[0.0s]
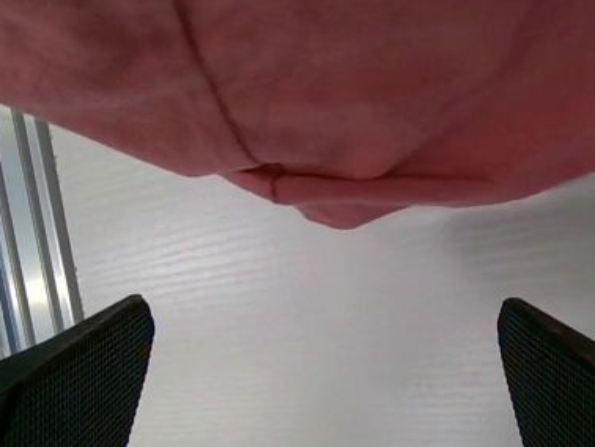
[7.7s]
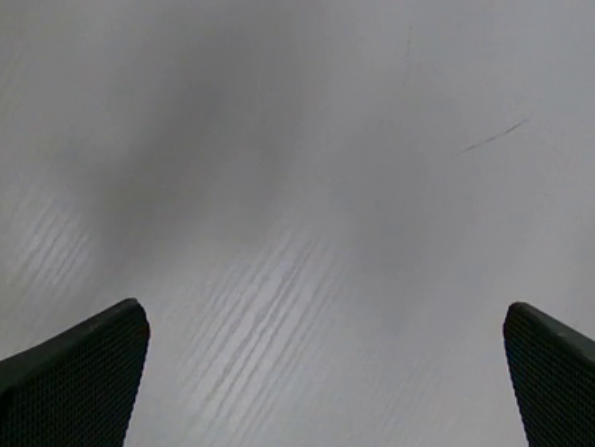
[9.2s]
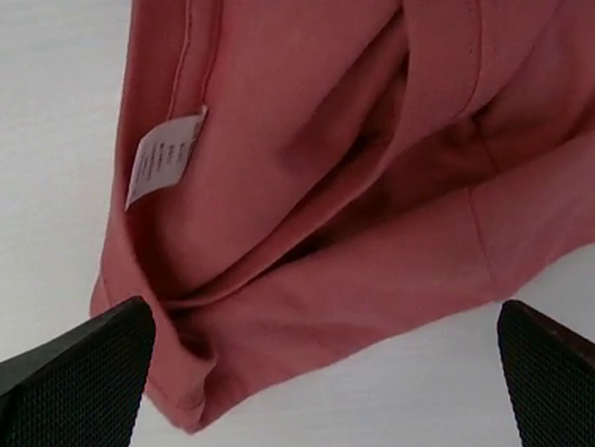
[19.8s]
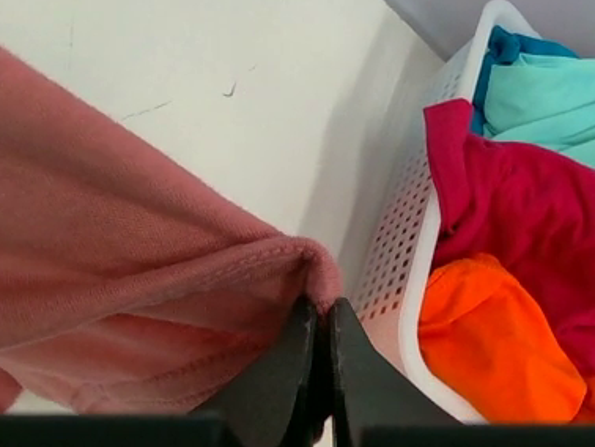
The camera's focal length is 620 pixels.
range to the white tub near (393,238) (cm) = 44.1
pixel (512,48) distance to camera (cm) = 50.8
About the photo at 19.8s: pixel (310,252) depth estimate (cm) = 14.4
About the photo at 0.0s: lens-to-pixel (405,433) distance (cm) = 22.9
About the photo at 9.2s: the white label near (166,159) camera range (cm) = 19.2
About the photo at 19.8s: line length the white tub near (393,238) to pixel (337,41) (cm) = 18.9
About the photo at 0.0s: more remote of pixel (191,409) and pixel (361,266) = pixel (191,409)
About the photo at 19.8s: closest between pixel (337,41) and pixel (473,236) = pixel (473,236)
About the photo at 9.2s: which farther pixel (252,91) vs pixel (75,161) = pixel (75,161)
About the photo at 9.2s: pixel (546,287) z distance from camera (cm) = 21.8
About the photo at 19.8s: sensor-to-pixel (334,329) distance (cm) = 12.1
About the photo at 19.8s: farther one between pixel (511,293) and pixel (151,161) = pixel (511,293)
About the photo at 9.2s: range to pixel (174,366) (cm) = 20.6
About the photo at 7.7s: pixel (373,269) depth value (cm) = 28.1
